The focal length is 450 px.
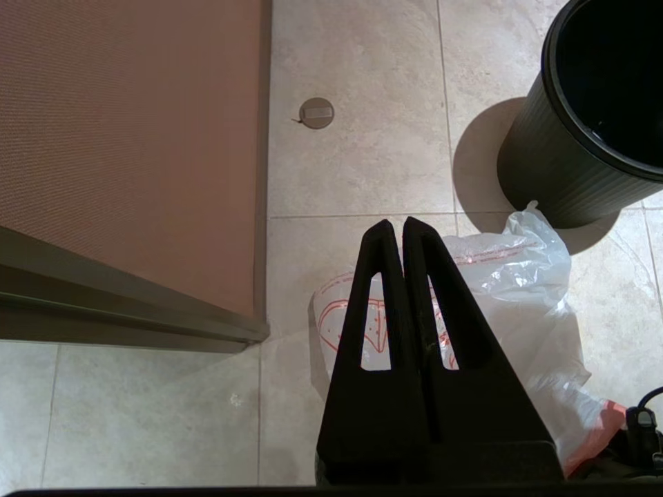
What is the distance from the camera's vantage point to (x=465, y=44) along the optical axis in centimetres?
78.0

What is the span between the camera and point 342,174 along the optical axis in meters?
0.721

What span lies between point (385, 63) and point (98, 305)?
663 mm

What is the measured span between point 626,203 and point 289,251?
1.509ft

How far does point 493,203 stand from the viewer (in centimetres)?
69.9

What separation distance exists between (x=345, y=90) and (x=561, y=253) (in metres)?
0.436

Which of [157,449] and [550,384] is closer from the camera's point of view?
[550,384]

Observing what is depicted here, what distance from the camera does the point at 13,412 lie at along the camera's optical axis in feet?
2.089

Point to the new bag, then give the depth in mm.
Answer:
(524, 303), 566 mm

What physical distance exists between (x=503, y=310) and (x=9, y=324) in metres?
0.507

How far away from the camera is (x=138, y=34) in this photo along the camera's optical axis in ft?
1.044

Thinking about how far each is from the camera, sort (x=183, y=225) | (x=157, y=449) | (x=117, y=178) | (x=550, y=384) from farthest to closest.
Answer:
(x=157, y=449)
(x=550, y=384)
(x=183, y=225)
(x=117, y=178)

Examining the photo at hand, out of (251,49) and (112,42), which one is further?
(251,49)

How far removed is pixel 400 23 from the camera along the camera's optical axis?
31.39 inches

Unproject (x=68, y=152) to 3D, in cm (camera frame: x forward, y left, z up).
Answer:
(23.7, 13.4, 4.9)

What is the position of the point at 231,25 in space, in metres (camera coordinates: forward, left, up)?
(0.561, 0.122, 0.274)

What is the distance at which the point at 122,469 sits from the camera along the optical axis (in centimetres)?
61.2

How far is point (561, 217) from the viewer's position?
633 millimetres
